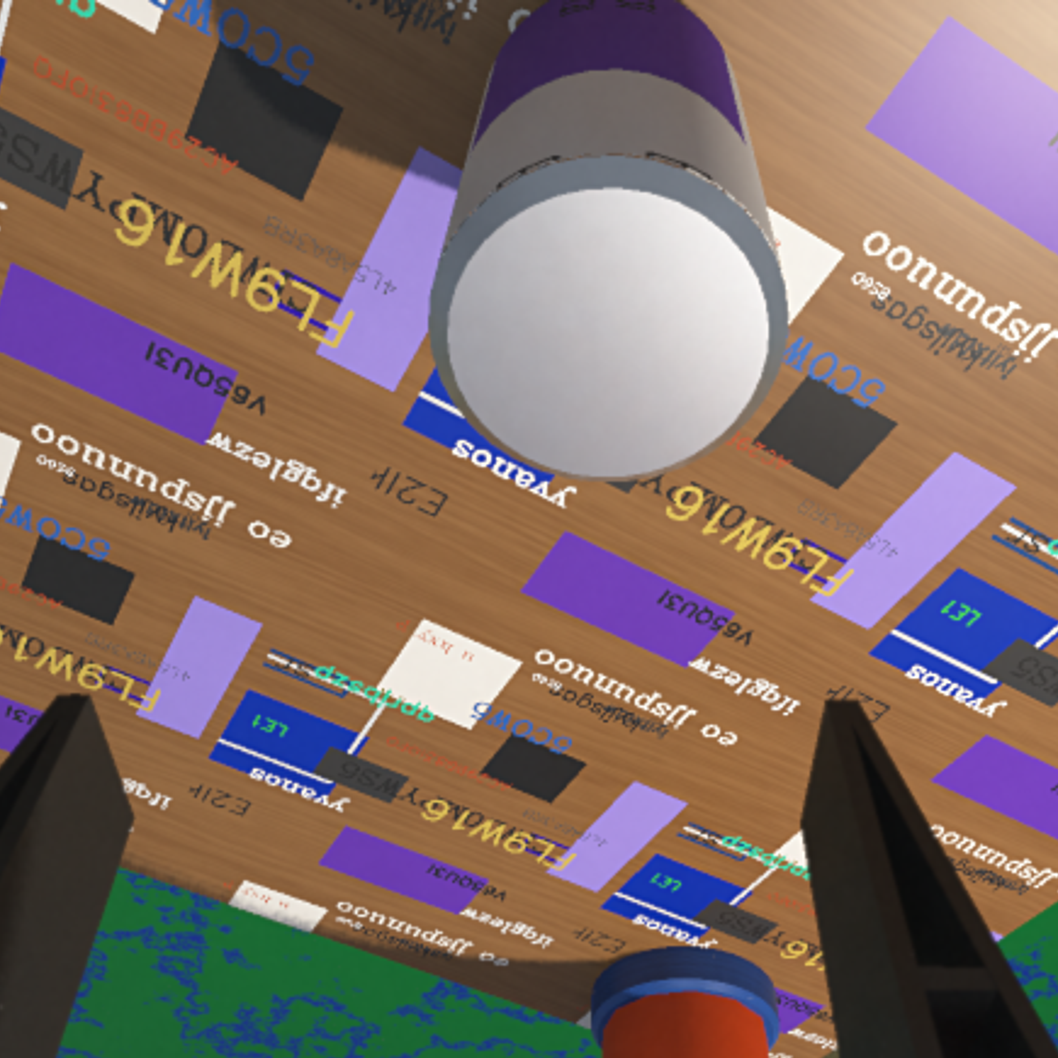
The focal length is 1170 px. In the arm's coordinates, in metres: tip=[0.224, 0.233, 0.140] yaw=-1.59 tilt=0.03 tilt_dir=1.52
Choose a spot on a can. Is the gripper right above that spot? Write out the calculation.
Can: at (609, 249)
Going straight down, the gripper lands at: (531, 243)
Gap right in the picture ≈ 0.013 m
Gap up in the picture ≈ -0.001 m
Picture right, in the arm's axes = (cos(yaw), sin(yaw)) = (cos(-1.59), sin(-1.59)) = (-0.019, -1.000)
Picture up, in the arm's axes = (-sin(yaw), cos(yaw)) = (1.000, -0.019)
Move = gap right * picture right + gap up * picture up = 0.013 * (-0.019, -1.000) + (-0.001) * (1.000, -0.019) = (-0.001, -0.013) m
New position = tip + move = (0.224, 0.233) + (-0.001, -0.013) = (0.223, 0.220) m
Distance to move = sqrt((-0.001)^2 + (-0.013)^2) = 0.013 m
Lined up (within 0.02 m)? 0.013 < 0.02, so yes
